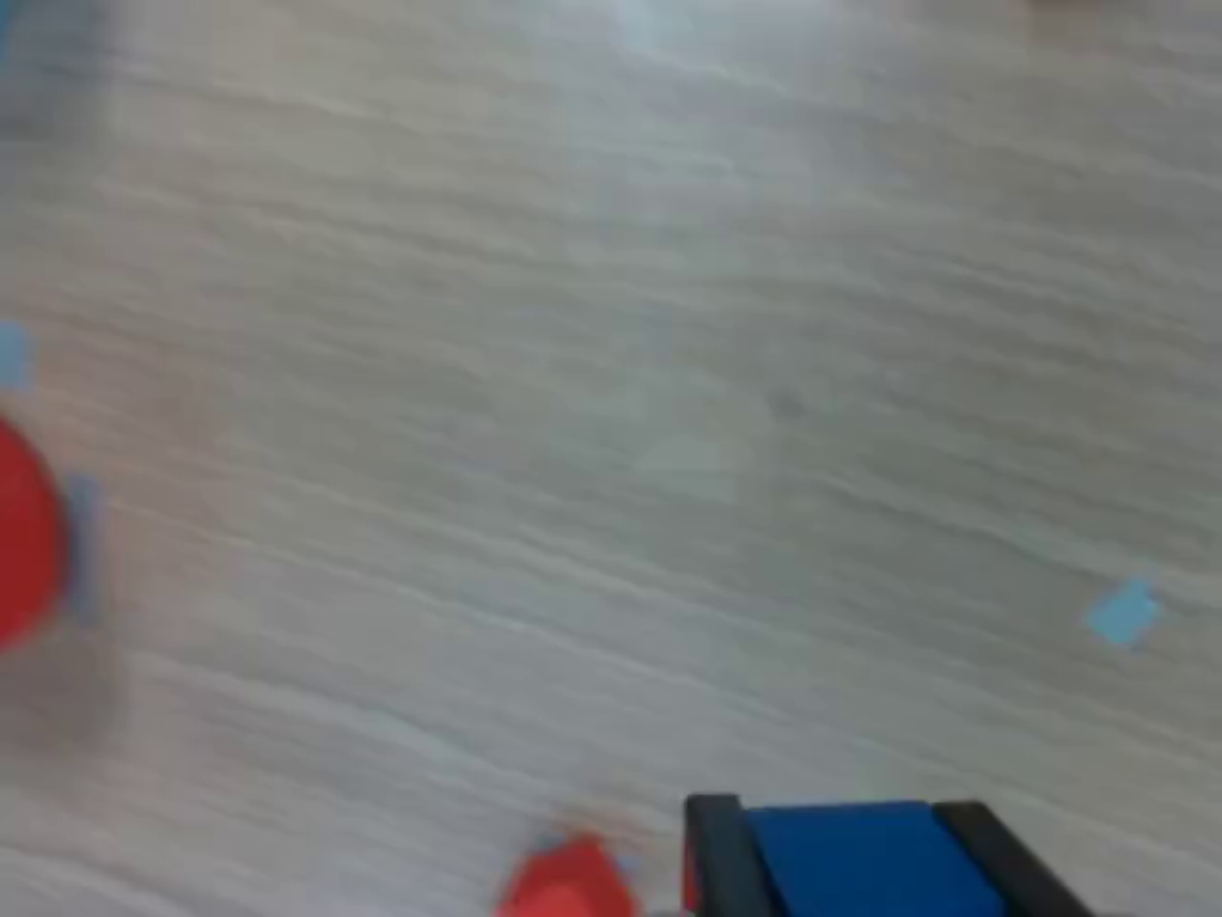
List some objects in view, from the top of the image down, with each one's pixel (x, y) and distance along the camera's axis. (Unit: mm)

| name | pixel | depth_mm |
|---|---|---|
| blue tape piece | [81, 493] | 327 |
| blue tape piece | [1123, 616] | 268 |

